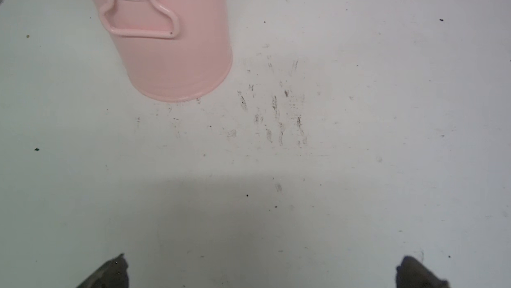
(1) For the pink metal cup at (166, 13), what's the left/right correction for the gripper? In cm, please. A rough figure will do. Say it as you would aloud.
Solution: six centimetres to the left
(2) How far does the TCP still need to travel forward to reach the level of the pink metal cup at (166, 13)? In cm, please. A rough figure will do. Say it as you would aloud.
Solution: eleven centimetres
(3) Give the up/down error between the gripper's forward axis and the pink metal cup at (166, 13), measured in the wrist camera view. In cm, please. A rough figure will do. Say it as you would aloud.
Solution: seven centimetres up
